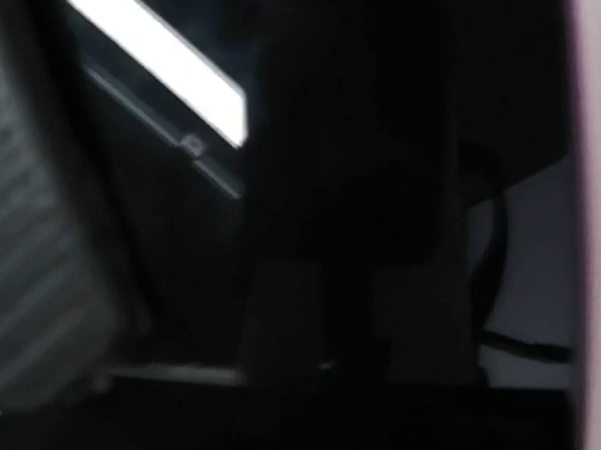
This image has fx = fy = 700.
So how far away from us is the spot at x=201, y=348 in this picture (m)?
0.06 m

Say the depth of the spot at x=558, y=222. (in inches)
2 in

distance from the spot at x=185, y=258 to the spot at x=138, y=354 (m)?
0.01 m

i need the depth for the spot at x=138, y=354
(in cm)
6 cm

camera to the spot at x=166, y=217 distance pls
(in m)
0.06 m

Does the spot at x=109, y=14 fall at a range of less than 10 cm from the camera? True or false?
True

